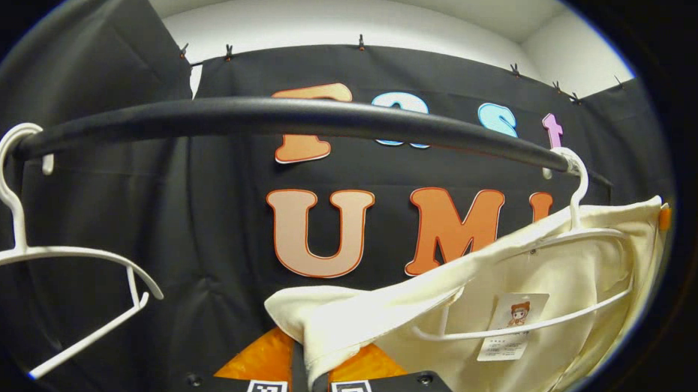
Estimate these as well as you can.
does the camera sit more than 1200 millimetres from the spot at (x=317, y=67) No.
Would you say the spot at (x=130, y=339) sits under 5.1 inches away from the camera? No.
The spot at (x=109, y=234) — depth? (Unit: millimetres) 332 millimetres.
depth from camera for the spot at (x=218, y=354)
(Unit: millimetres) 588 millimetres.
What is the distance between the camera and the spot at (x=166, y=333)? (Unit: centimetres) 44.7 centimetres.
